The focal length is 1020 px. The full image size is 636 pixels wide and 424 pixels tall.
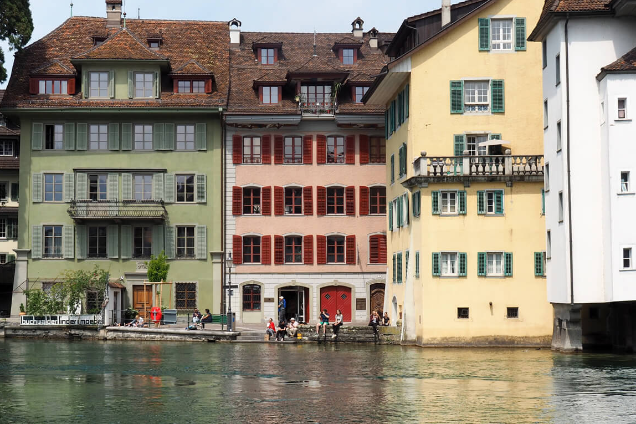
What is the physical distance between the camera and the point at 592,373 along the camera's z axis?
33.1 meters

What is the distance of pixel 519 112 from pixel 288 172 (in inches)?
699

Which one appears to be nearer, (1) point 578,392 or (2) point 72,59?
(1) point 578,392

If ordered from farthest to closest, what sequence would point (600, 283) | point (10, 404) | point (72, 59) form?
1. point (72, 59)
2. point (600, 283)
3. point (10, 404)

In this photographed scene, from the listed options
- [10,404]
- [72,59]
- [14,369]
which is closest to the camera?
[10,404]

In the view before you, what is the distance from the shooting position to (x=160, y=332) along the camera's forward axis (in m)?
53.7

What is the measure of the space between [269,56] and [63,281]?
2005cm

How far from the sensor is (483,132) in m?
50.1

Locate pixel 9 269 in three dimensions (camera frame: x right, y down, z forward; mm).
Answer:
(-21093, 3890, 68956)

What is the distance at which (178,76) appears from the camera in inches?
2522

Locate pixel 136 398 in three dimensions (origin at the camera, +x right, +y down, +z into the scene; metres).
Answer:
(-4.64, 4.75, 25.73)

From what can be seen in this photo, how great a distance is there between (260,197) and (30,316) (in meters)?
15.6

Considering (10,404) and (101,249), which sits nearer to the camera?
(10,404)

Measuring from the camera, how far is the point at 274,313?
62535 mm

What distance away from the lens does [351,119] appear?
6278cm

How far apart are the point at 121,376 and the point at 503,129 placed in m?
25.4

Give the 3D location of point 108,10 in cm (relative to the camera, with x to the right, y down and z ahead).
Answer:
(-1410, -1351, 6855)

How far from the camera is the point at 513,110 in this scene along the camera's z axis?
50.1 meters

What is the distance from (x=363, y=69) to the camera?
66.4m

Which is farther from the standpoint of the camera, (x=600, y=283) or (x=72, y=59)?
(x=72, y=59)

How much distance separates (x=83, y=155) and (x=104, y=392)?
3762cm

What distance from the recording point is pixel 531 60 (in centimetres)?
5017

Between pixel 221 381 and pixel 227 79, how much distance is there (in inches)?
1467
